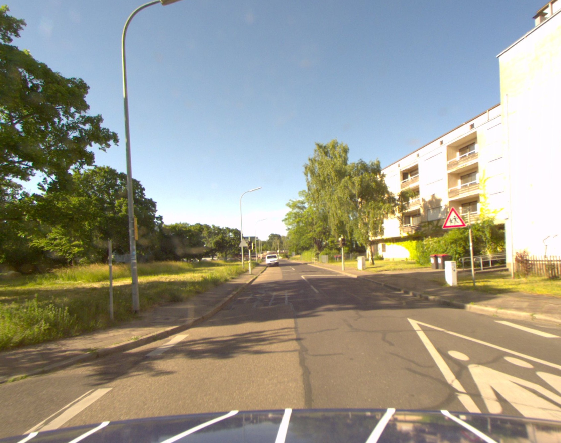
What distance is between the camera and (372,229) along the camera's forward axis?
25871 mm

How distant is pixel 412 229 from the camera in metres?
36.6

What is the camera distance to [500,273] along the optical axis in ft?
52.9

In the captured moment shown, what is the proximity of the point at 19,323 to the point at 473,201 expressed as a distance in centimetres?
3338

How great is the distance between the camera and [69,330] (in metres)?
6.56

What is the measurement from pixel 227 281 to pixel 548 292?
51.7 ft

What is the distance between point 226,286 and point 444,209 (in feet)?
82.1

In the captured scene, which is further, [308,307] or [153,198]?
[153,198]

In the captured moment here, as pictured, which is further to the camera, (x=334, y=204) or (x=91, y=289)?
(x=334, y=204)

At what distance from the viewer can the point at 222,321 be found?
8.31 meters

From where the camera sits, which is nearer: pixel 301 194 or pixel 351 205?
pixel 351 205

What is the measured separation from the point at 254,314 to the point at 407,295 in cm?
630

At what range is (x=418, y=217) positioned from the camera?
117ft

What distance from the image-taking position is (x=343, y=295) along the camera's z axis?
11666 mm

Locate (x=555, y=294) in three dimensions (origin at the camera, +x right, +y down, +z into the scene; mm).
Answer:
(8430, 2222, 8878)

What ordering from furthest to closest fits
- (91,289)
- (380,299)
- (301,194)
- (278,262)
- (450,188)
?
(301,194) > (278,262) > (450,188) > (91,289) > (380,299)

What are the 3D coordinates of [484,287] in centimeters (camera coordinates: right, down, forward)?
(776, 251, 1109)

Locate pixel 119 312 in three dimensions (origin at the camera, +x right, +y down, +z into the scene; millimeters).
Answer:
(-4418, 2538, 8304)

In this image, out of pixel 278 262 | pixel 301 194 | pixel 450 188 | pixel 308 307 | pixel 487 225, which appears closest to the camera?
pixel 308 307

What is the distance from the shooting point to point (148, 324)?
773cm

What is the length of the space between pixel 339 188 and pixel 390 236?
18.8m

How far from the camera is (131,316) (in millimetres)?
7658

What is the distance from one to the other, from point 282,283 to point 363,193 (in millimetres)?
12875
